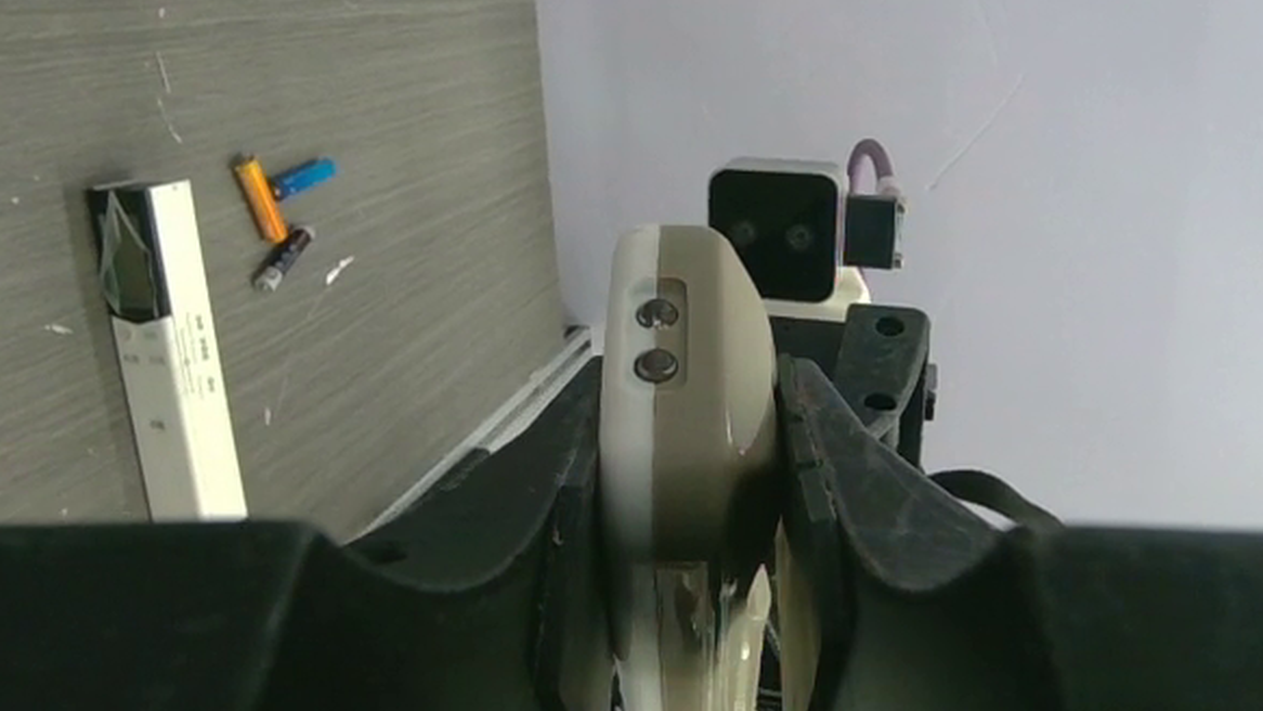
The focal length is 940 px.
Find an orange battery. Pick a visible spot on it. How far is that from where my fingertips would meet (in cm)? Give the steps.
Where the fingertips would meet: pixel (688, 369), depth: about 14.9 cm
Orange battery: pixel (252, 176), depth: about 43.6 cm
Forward = object depth - fingertip depth = 43.6 - 14.9 = 28.7 cm
Right of the fingertips: about -21.0 cm
Down from the fingertips: about -5.4 cm
Distance = sqrt(forward^2 + right^2 + down^2) = sqrt(28.7^2 + (-21.0)^2 + (-5.4)^2) = 36.0 cm
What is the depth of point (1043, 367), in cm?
76.3
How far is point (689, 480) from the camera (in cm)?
10.3
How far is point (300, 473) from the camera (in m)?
0.487
